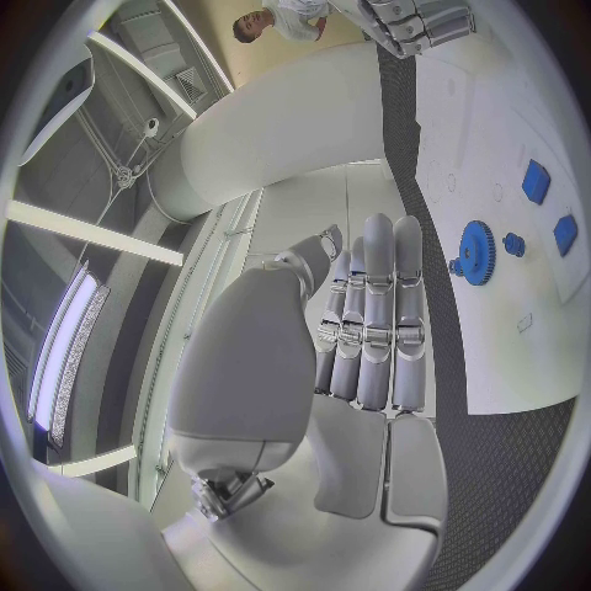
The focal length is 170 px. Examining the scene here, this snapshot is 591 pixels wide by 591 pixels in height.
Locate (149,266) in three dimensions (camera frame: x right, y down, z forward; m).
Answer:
(-1.362, -0.226, 1.169)

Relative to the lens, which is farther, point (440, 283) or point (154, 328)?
point (154, 328)

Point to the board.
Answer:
[517,357]

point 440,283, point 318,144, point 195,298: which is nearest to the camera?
point 440,283

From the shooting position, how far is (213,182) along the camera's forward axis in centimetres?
109.7

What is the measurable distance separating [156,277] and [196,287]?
1.322 ft

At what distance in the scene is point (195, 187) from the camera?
115.2 cm

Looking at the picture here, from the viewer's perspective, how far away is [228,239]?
70.81 inches

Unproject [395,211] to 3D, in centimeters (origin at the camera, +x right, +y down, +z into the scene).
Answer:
(66.3, -47.2, 97.9)

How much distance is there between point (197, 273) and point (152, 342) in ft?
2.232

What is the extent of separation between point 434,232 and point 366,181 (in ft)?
3.658

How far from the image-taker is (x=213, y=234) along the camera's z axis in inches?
63.32

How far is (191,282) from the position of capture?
4.657ft

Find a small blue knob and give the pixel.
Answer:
(512, 244)

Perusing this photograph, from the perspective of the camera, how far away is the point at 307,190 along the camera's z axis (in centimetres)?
130.0

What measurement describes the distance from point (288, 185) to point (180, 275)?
1.176m

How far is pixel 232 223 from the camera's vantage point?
185.0 cm

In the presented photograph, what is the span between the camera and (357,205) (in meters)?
1.093

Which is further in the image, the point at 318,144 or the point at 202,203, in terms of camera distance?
the point at 202,203
